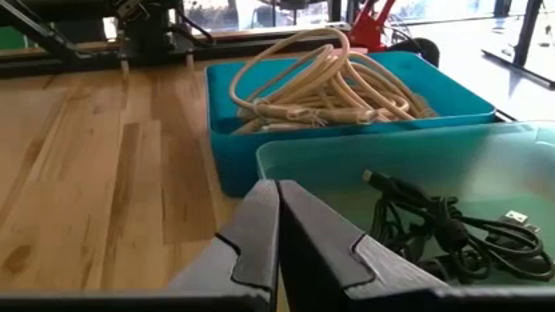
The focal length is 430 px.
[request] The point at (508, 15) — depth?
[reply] about 3966 mm
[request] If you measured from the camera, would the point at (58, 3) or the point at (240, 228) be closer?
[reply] the point at (240, 228)
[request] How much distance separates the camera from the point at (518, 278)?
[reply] about 303 mm
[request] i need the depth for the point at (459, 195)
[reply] about 384 mm
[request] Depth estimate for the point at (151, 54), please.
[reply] about 690 mm
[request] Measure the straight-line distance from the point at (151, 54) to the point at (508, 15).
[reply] about 4142 mm
